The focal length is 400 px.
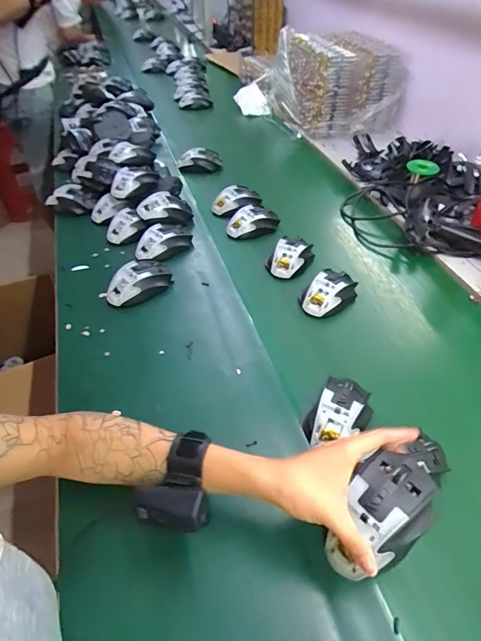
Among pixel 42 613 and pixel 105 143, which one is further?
pixel 105 143

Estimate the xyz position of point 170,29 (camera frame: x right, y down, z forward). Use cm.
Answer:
(-40.8, -169.4, 231.9)

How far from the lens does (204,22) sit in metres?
2.202

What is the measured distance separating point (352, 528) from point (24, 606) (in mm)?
253

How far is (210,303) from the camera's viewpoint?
67.1 cm

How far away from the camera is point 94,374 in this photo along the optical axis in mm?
571

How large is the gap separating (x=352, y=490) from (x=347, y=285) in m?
0.391

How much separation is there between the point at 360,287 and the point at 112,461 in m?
0.511

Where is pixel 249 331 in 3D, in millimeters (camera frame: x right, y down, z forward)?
(15, 17, 629)

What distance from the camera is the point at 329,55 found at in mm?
1030

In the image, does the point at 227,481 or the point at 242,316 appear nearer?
the point at 227,481

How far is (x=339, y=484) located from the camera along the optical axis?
0.354 meters

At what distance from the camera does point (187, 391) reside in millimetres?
563

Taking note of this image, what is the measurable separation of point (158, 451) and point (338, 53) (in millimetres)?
1082

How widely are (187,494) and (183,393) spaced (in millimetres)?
214

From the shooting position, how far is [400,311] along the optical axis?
683 millimetres

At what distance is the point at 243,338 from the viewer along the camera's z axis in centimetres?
62.0

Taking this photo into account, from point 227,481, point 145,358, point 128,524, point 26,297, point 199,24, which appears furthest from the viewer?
point 199,24

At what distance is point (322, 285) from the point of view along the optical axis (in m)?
0.675

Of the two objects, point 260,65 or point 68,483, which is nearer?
point 68,483

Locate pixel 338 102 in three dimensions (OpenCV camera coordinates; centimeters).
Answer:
(27.4, -60.8, 111.2)

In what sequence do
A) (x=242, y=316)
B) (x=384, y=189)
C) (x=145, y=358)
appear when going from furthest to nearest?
1. (x=384, y=189)
2. (x=242, y=316)
3. (x=145, y=358)

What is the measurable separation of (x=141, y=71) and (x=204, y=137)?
547 millimetres
